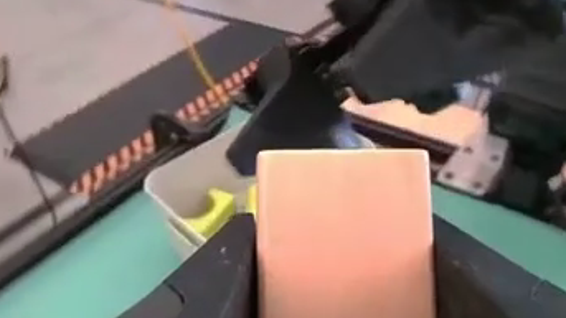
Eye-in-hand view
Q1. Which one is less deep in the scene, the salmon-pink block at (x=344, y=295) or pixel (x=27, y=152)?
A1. The salmon-pink block at (x=344, y=295)

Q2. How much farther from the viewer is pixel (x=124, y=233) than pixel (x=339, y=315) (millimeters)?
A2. 472 mm

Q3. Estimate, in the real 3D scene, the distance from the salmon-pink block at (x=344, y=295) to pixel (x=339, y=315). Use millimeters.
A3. 3 mm

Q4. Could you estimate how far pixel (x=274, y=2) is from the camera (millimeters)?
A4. 3273 mm

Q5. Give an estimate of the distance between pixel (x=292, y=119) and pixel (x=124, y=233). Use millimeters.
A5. 394 mm

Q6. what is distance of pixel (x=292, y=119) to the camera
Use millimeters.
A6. 211 mm

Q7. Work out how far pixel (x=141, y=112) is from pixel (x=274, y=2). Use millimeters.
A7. 1327 mm

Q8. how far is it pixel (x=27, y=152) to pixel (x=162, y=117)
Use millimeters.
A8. 1749 mm

